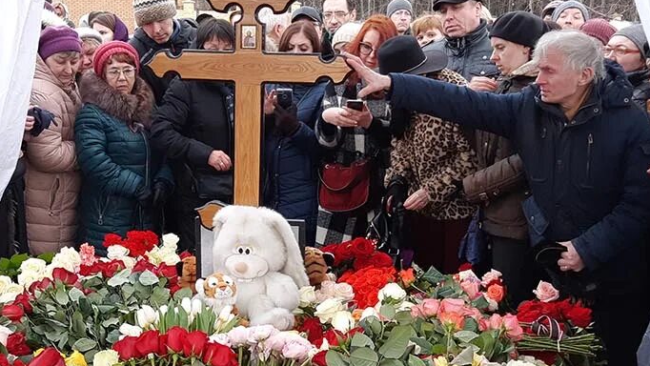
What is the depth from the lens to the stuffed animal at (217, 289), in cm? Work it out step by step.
Opposite edges: (197, 291), (237, 291)
True span across the line of sight ~ 11.0 cm
Span in pixels = 237 - 197 = 40 px
Focal length ~ 970 px
Distance from the camera = focal length * true span / span in pixels = 970 * 11.0 / 40 = 266.8 cm
